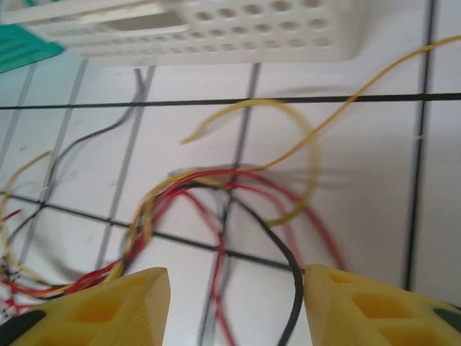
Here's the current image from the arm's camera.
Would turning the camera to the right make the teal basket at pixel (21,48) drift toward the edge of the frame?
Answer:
yes
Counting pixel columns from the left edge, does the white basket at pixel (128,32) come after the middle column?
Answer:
no
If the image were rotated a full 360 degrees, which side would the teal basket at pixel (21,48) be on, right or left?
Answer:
left
